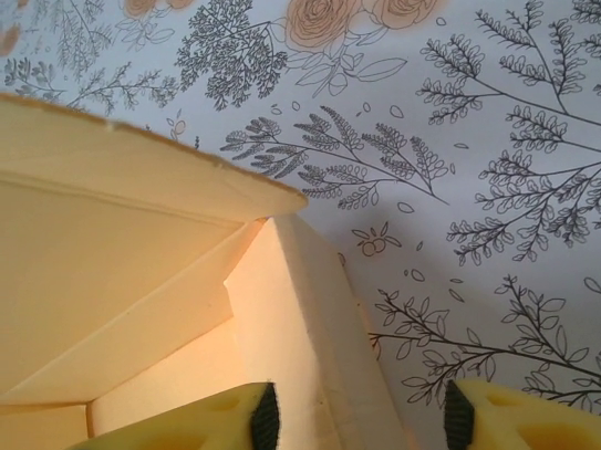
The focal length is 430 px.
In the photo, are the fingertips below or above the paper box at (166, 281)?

In the photo, the fingertips are below the paper box at (166, 281).

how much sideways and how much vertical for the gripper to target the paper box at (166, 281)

That's 5.5 centimeters left and 0.8 centimeters up.

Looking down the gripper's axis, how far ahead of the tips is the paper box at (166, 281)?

3.7 centimeters more.

